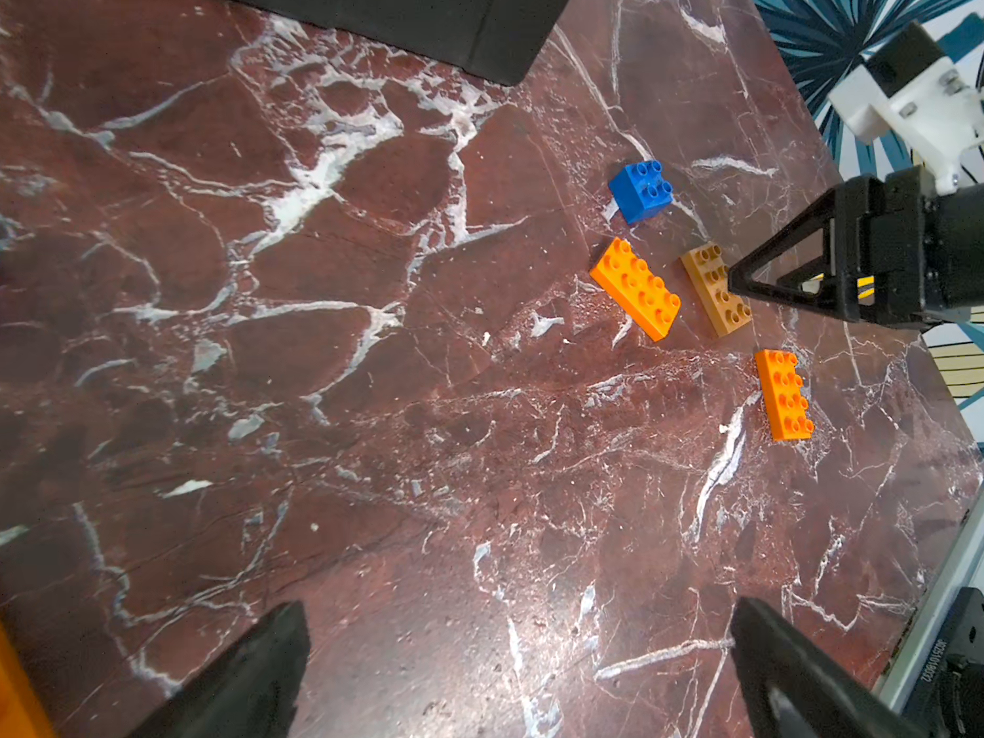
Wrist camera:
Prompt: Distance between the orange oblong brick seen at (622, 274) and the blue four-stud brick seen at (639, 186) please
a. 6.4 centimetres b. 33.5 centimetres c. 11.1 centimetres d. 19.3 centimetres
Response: a.

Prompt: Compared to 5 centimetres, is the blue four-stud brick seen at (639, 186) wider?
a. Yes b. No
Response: b.

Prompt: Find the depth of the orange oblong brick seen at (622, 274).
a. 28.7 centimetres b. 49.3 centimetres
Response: a.

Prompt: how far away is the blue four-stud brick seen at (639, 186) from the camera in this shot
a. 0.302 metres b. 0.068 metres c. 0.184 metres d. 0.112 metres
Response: a.

